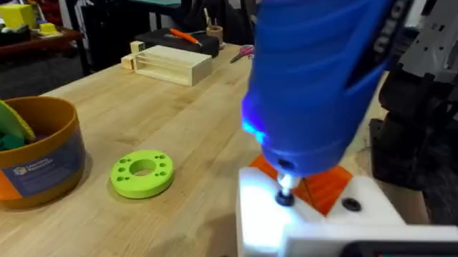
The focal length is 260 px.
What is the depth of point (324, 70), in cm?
9.2
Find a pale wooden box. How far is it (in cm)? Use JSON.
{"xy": [172, 64], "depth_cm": 67.8}
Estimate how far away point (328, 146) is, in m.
0.115
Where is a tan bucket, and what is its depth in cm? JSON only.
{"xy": [43, 160], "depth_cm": 30.3}
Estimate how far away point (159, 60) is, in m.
0.694
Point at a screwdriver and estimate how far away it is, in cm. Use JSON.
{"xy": [315, 78], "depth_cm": 9.4}
